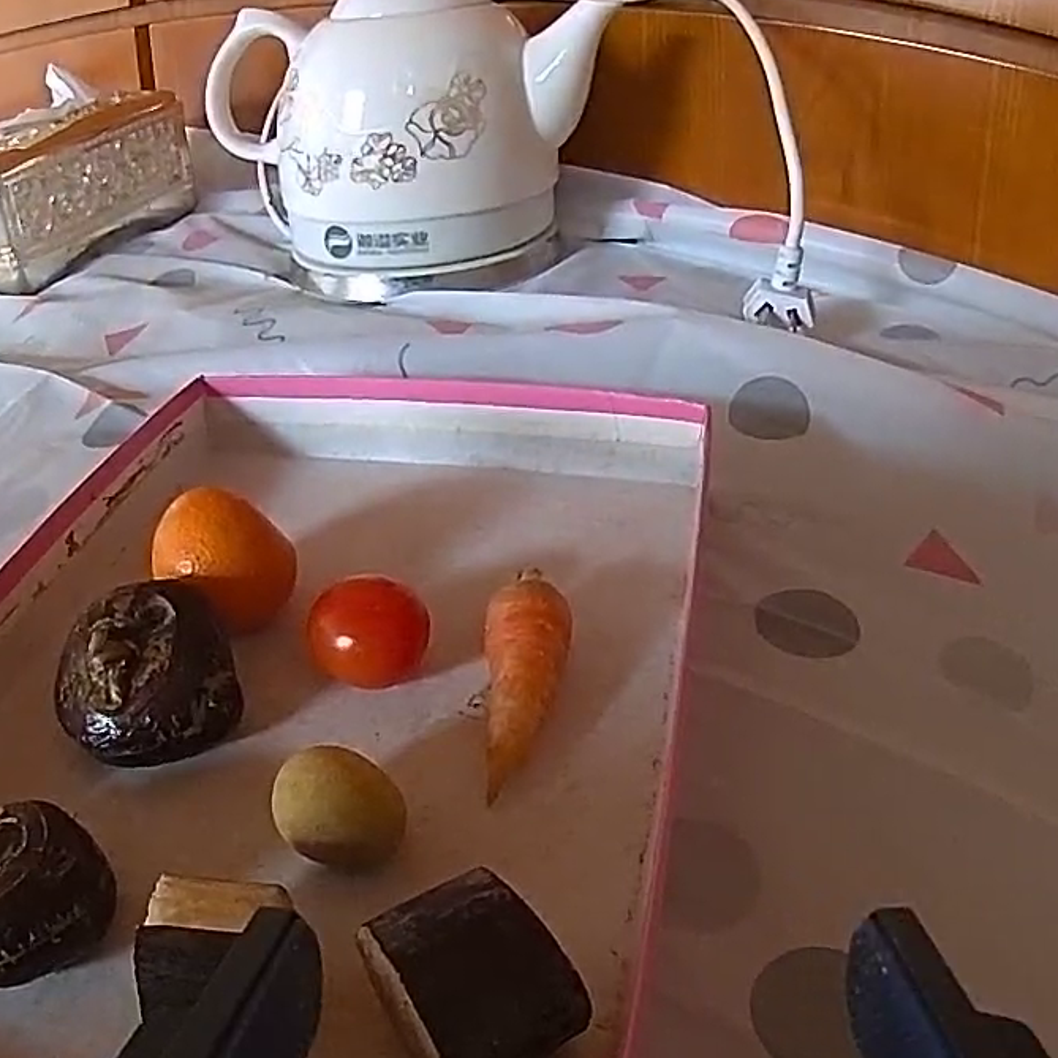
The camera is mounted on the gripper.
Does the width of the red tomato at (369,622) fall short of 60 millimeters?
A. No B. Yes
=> B.
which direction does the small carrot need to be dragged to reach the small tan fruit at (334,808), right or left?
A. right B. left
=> B.
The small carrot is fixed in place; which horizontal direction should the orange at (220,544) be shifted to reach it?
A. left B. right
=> B.
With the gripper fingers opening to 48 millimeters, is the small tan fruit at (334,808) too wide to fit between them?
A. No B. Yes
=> A.
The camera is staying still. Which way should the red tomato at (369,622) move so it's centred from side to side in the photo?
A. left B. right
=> B.
